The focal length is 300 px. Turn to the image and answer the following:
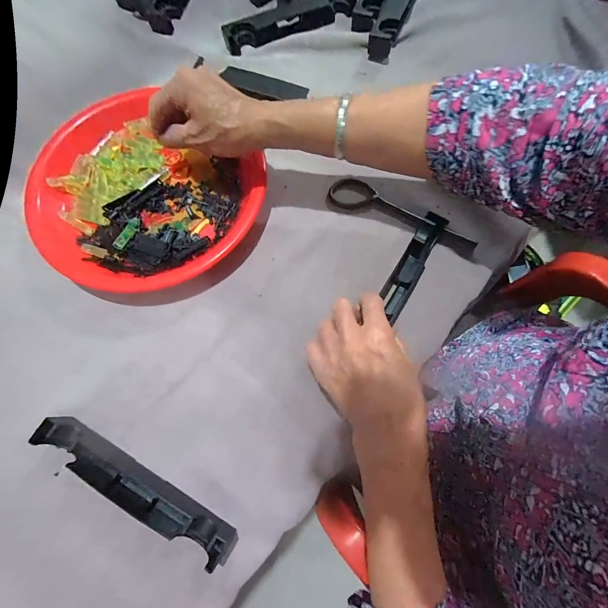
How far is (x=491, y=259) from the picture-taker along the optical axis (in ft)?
1.083

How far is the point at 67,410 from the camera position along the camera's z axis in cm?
31.4

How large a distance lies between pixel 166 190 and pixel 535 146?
0.361 metres

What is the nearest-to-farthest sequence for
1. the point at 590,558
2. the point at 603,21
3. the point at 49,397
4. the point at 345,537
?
the point at 590,558 → the point at 345,537 → the point at 49,397 → the point at 603,21

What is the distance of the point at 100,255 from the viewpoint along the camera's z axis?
0.342 meters

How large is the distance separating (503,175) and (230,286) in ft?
0.907

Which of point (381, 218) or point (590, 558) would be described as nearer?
point (590, 558)

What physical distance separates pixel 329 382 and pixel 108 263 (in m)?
0.269

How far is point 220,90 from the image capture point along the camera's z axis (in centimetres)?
29.1

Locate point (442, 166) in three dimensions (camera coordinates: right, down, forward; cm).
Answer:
(12.1, -11.9, 26.5)

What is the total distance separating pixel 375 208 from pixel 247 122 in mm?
165

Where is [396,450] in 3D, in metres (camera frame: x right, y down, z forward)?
(0.068, 0.108, 0.216)

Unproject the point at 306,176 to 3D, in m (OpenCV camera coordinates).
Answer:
(0.004, -0.158, 0.388)

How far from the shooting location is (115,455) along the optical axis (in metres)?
0.287

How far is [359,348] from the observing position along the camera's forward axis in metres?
0.234

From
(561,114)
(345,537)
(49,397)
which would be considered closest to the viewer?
(561,114)

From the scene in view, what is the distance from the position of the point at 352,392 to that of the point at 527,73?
26.9 cm

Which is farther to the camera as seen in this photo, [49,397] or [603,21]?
[603,21]

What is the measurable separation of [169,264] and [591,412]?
1.260ft

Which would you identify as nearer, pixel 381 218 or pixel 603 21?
pixel 381 218

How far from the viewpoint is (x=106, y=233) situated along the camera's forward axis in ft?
1.146

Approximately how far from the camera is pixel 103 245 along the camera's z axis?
1.134 feet

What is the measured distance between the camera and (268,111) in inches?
11.06
